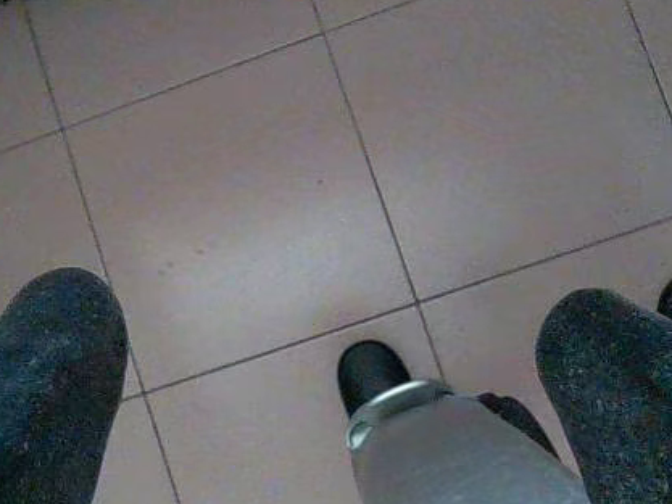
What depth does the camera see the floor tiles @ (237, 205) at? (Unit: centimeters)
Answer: 65 centimeters.
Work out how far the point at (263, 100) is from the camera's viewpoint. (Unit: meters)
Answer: 0.66 meters.
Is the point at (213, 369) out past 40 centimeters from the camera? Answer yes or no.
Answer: Yes.
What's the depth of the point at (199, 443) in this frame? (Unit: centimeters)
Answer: 64 centimeters.
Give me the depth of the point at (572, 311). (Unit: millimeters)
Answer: 99 millimeters.
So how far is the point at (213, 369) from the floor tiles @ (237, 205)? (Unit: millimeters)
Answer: 167 millimeters.
